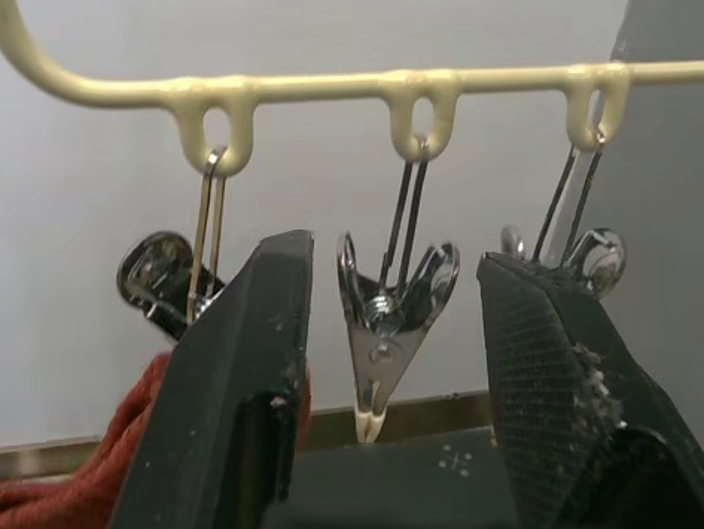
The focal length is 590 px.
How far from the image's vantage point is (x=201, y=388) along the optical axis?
6.6cm

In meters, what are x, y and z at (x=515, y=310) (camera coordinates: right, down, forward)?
(0.024, 0.007, 0.089)

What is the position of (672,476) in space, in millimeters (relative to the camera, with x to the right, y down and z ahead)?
(33, 22, 62)

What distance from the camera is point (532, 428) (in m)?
0.08

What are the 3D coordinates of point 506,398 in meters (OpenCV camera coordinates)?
(0.023, 0.020, 0.089)

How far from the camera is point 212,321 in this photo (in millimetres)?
77

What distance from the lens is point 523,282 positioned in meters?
0.09

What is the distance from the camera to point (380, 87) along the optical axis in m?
0.13

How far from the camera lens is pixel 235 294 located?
8.1cm

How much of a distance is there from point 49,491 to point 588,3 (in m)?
0.87

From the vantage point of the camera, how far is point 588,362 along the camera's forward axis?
0.229 ft

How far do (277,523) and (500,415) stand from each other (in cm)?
5.2

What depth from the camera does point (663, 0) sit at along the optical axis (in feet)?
2.52

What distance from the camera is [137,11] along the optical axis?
0.65m
